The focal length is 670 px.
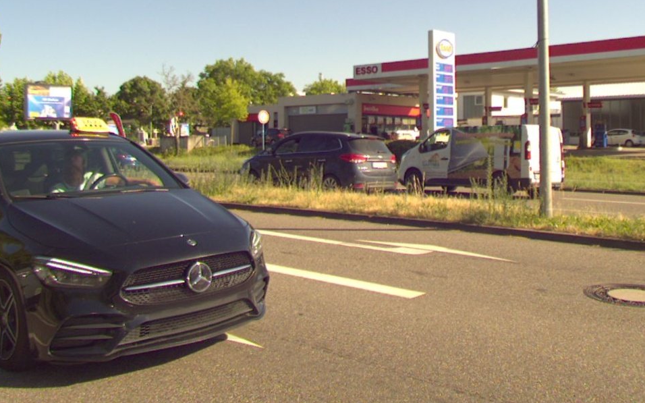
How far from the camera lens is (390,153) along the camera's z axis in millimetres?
14529

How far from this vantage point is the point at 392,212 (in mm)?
11009

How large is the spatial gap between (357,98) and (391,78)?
11.3 m

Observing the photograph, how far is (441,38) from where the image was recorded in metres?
30.7

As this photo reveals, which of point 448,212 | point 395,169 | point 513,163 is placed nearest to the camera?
point 448,212

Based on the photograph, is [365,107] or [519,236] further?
[365,107]

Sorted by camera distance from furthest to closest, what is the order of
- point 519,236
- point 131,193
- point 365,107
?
point 365,107 > point 519,236 > point 131,193

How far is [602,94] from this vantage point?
57960 mm

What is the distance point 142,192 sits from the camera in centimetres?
541

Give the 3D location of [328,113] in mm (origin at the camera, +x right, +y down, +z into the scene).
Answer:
(563, -7210, 56578)

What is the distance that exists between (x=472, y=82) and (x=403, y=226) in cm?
3905

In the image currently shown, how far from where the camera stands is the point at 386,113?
5738cm

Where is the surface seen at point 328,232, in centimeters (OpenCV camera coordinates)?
(11, 44, 1017)

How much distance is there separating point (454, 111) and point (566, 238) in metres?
23.6

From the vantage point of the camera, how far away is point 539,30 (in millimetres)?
9471

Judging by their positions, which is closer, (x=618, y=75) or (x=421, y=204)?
(x=421, y=204)

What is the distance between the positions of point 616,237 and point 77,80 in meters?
71.0

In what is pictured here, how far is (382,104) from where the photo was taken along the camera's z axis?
56.4 m

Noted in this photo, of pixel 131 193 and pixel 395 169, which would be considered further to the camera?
pixel 395 169

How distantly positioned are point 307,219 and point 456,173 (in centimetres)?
803

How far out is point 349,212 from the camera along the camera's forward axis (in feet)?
37.7

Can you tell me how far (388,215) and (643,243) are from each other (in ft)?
13.3

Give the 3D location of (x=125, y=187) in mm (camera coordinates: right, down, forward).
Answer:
(-1831, -133, 6441)
